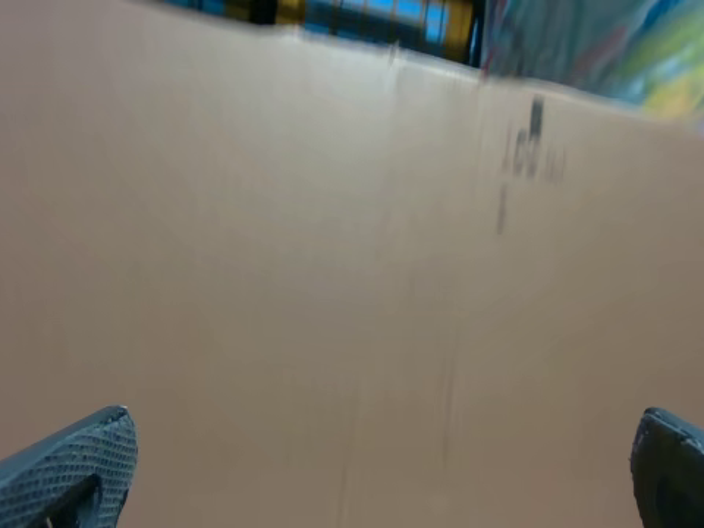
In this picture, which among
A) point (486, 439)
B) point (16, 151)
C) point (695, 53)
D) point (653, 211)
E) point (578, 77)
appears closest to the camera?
point (16, 151)

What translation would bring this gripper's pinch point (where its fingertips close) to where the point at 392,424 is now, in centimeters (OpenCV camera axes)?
(5.3, 19.5, 58.0)

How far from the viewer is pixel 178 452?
62.0 centimetres

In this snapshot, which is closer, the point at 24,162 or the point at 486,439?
the point at 24,162

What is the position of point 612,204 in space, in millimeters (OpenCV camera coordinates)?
(434, -99, 768)

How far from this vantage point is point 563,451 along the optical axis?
72.9 cm

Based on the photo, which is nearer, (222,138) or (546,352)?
(222,138)

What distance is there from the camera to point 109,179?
0.625 m

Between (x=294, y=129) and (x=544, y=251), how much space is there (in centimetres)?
42.6

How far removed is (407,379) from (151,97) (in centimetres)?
51.7

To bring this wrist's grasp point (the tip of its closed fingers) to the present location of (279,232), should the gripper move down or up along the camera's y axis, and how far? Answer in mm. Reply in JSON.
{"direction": "up", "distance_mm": 77}

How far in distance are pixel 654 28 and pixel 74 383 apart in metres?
1.822

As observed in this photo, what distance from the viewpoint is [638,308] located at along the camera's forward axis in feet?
2.522

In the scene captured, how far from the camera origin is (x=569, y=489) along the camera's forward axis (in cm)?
72.8

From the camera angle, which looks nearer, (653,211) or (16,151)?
(16,151)

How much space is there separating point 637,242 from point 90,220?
0.826m

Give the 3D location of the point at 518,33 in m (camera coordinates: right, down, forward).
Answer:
(0.673, -0.935, 1.883)

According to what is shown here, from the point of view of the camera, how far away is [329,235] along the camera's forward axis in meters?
0.673

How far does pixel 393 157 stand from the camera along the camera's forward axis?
2.287ft

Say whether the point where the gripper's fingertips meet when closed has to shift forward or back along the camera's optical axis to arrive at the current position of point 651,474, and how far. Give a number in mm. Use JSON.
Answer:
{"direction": "back", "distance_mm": 18}

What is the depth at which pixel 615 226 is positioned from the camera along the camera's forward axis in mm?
767

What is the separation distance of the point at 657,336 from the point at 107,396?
2.758 feet

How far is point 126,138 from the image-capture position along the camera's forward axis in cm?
63.2

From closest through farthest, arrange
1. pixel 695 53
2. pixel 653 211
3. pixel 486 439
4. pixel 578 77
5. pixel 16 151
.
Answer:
pixel 16 151, pixel 486 439, pixel 653 211, pixel 695 53, pixel 578 77

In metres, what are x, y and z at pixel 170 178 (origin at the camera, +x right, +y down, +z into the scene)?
(-0.237, -0.113, 0.639)

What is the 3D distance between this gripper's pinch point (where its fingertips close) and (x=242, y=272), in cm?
57.4

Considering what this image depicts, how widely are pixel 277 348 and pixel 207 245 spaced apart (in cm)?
16.6
